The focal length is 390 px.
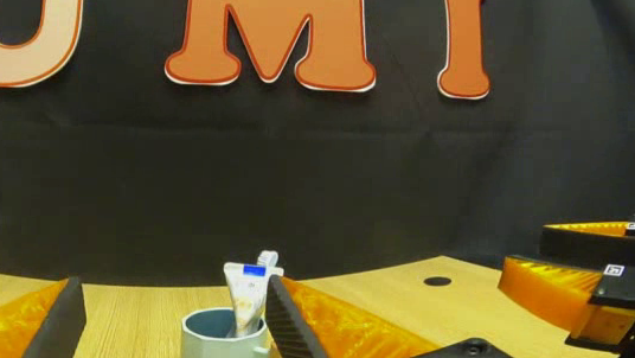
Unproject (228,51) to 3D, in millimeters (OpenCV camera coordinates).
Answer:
(-129, -220, 534)

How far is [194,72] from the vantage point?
1.693ft

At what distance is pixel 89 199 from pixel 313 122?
0.39 metres

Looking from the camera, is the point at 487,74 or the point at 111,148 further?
the point at 487,74

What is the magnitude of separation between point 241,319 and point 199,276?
341 mm

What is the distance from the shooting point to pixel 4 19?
370 millimetres

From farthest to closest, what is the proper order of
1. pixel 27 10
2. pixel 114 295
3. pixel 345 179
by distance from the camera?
pixel 345 179
pixel 114 295
pixel 27 10

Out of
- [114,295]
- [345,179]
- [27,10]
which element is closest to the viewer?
[27,10]

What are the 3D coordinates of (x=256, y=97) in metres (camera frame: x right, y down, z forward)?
(-0.093, -0.143, 0.574)

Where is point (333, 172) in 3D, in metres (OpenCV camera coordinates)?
(0.028, -0.012, 0.665)

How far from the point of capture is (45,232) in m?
0.48

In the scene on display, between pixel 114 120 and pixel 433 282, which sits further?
pixel 433 282

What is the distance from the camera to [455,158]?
0.77 metres

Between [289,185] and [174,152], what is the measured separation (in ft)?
0.66

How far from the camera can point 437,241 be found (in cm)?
80.7

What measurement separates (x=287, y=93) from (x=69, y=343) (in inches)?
21.39

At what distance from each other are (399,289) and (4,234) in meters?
0.69

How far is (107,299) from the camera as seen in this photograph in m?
0.51

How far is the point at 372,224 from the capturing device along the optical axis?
0.72 meters

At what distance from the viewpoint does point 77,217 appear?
1.622 feet

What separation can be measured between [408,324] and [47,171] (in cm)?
60.7

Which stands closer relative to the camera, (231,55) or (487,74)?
(231,55)

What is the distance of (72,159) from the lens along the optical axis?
47.0cm
